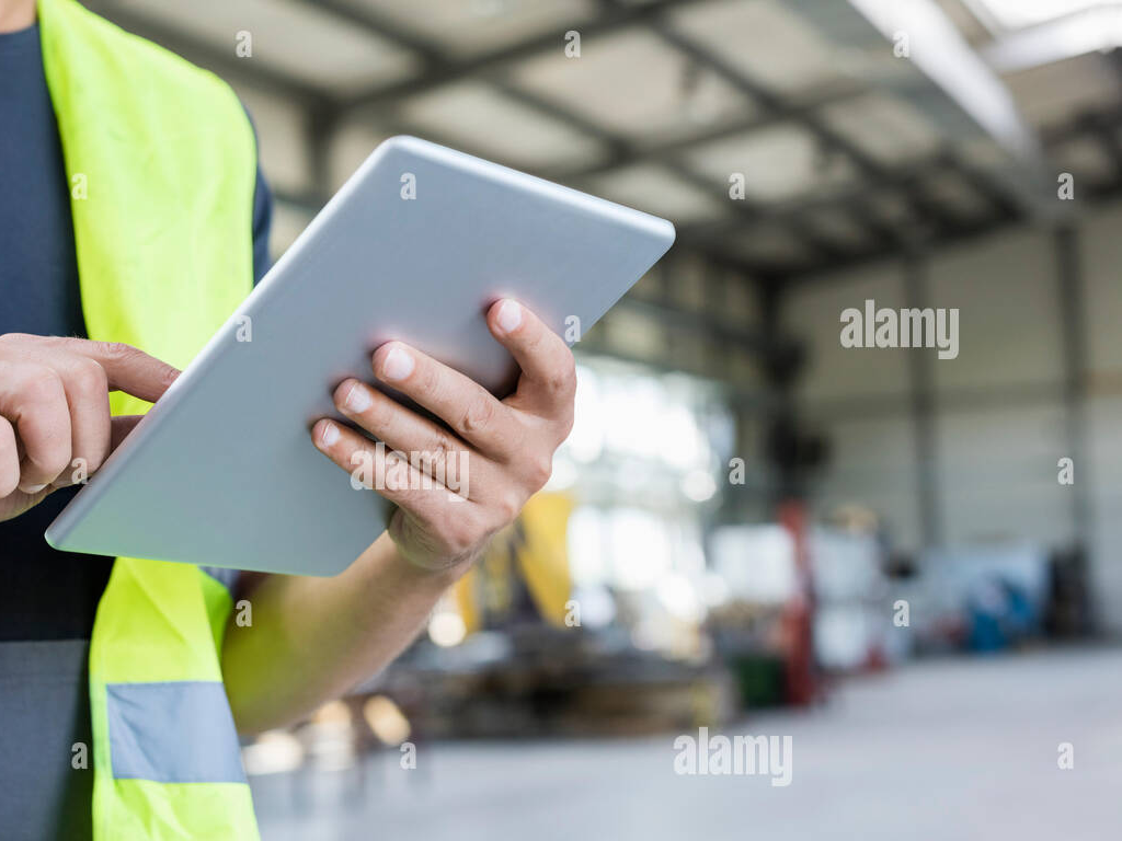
[request] Estimate the distance between the camera and the silver tablet. Report lengths in centimetres.
[reply] about 77.4 cm
[request] Say whether point (x=444, y=434) is located less than 150 cm from the camera that shot this. Write 1 for yes and 0 for no.
[reply] 1
[request] Which is more close to camera, point (x=435, y=472) or point (x=397, y=163)?
[reply] point (x=397, y=163)
